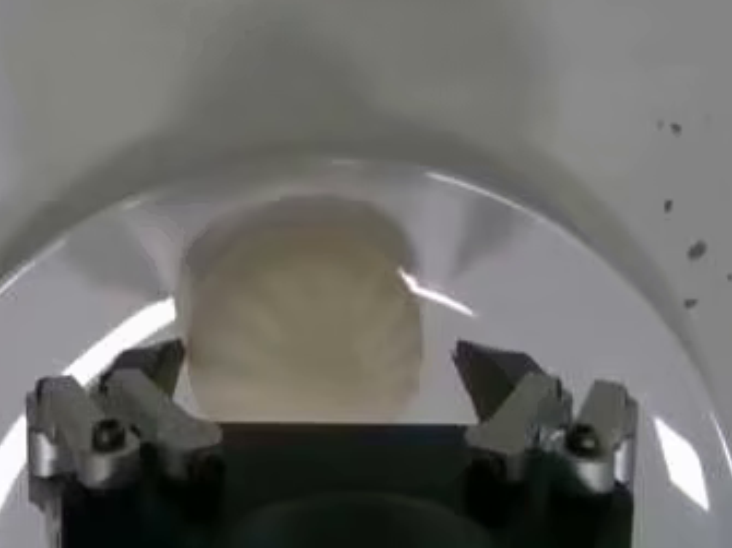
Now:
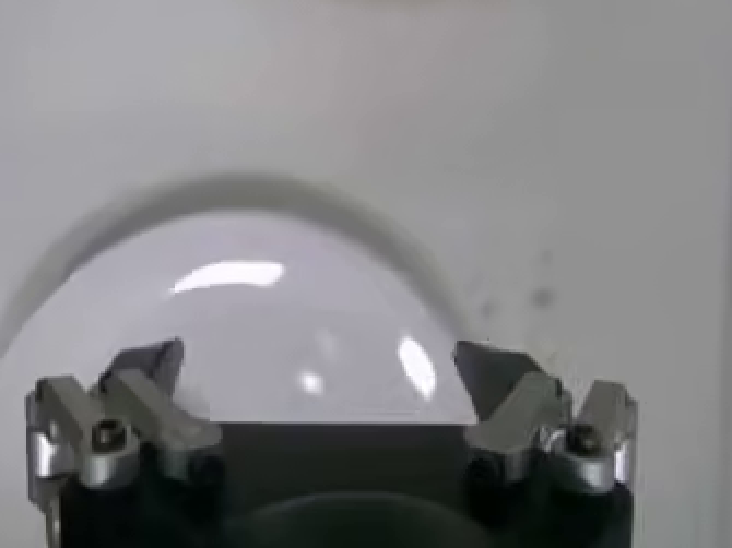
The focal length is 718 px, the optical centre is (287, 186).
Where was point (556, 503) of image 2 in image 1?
on the gripper
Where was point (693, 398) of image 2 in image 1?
out of view
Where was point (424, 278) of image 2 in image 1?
[583, 222]
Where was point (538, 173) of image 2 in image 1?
out of view
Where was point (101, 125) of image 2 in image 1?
out of view
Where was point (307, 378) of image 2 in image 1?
hidden
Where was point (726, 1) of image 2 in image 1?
out of view
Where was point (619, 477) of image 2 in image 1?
on the gripper
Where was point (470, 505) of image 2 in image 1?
on the gripper
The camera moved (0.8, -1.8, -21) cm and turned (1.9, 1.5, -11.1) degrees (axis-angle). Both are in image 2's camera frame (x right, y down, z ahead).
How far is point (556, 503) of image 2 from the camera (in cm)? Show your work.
Match in image 1: it moves with the camera, so can't triangulate
Depth: about 14.4 cm
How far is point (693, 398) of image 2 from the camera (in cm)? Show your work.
Match in image 1: out of view, so can't triangulate
Depth: about 51.1 cm
